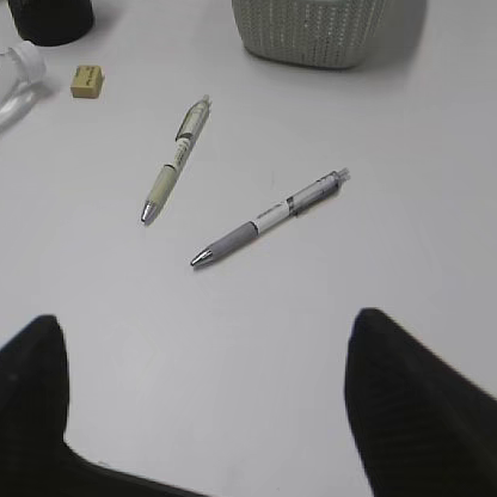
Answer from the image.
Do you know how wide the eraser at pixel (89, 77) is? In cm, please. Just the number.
2.4
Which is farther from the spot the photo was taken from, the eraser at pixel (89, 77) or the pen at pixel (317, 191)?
eraser
